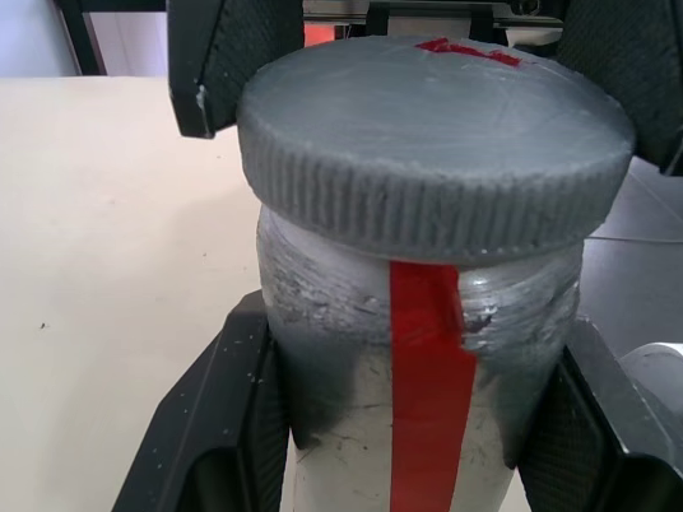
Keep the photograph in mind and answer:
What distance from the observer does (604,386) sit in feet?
0.204

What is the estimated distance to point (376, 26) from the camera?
0.119 metres

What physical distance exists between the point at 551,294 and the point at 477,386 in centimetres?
1.4

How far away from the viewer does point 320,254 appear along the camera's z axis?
0.058 m

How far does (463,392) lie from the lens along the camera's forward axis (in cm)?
6.1

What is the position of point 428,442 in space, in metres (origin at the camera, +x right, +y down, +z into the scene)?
(0.012, 0.025, 0.066)

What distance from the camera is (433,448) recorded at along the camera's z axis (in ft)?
0.217

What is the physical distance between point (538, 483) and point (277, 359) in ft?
0.140

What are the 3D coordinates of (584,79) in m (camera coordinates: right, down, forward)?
(0.033, -0.024, 0.068)

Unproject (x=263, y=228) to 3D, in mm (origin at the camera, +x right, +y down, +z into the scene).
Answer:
(-10, -4, 66)

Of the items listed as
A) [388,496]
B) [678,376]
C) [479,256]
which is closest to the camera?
[479,256]

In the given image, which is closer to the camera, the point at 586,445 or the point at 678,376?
the point at 586,445

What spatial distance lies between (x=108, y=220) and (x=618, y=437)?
1.209 ft

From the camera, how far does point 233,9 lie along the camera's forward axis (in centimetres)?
6.3

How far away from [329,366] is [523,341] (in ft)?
0.079

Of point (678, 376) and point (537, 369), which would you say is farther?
point (678, 376)

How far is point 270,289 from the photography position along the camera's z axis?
67mm

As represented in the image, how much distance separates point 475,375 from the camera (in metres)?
0.060

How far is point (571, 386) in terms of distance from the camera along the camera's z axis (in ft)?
0.211

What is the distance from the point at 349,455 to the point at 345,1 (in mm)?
95

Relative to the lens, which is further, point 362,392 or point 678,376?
point 678,376

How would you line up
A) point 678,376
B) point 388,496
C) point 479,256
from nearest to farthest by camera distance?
point 479,256
point 388,496
point 678,376

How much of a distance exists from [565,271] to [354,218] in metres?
0.027
